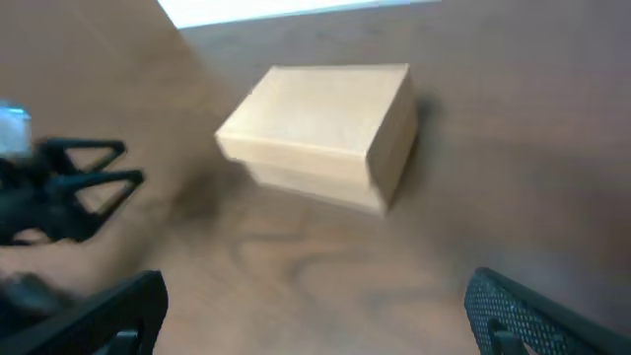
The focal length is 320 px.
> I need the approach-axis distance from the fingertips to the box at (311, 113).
Still 271 millimeters.
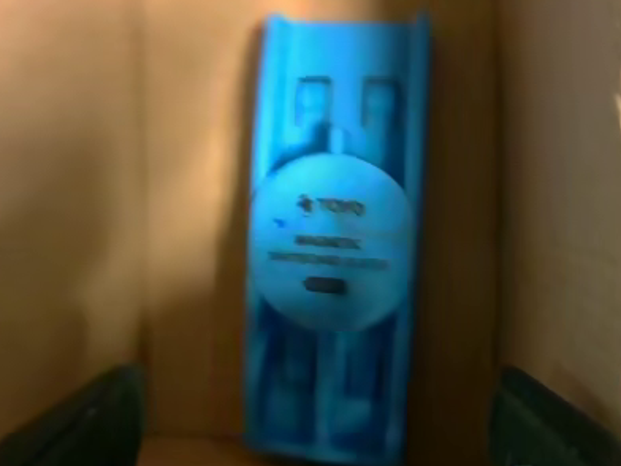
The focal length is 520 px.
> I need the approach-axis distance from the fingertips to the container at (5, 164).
Still 55 millimeters.
